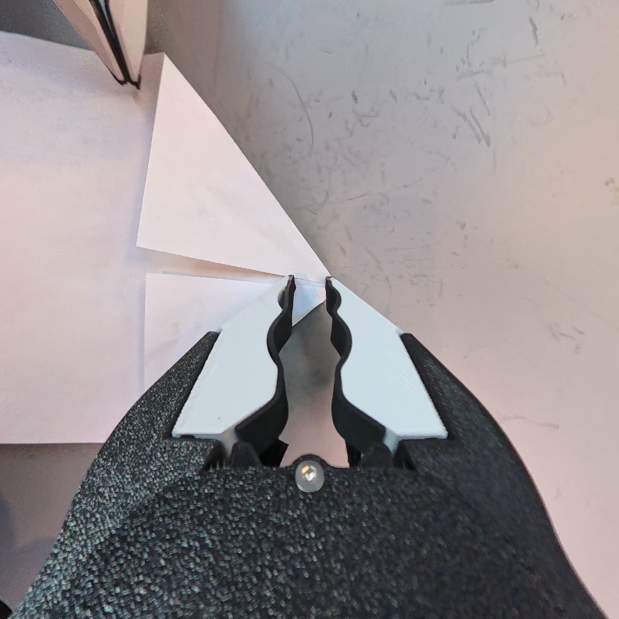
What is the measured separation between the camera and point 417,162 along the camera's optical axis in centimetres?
14.9

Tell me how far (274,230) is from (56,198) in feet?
0.413

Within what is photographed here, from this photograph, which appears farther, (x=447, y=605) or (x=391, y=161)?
(x=391, y=161)

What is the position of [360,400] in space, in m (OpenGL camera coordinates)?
(0.014, -0.025, -0.071)

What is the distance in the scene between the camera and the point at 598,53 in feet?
0.472

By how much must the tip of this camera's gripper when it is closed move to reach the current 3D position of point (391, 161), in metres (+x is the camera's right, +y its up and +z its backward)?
(0.047, 0.071, 0.004)

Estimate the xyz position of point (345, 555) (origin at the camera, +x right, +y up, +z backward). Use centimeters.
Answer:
(0.6, -4.0, -4.2)

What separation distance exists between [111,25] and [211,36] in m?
0.048

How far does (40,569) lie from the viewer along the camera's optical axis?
0.546 feet

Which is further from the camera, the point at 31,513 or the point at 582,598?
the point at 31,513

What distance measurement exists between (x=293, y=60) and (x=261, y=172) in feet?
0.205

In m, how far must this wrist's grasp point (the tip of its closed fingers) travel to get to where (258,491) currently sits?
0.115

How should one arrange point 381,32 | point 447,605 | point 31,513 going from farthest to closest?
point 31,513 → point 381,32 → point 447,605

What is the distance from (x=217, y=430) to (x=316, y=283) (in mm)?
105

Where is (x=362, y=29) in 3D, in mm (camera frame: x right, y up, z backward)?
(29, 154, -143)

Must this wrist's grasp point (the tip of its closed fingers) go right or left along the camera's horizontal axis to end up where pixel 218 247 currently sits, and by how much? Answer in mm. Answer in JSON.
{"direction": "left", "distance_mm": 54}

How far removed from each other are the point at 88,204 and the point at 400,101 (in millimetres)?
188

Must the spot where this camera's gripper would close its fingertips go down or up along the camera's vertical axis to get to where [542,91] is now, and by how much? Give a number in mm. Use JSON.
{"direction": "up", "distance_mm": 108}

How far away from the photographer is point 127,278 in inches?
6.04

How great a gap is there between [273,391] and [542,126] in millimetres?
205

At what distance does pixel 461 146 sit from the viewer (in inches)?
5.84

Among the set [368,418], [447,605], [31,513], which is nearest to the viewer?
[447,605]

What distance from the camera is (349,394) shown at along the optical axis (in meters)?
0.073

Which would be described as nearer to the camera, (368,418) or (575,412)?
(368,418)

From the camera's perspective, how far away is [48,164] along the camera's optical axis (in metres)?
0.147

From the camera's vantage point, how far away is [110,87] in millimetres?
144

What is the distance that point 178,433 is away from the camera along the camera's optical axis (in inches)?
2.49
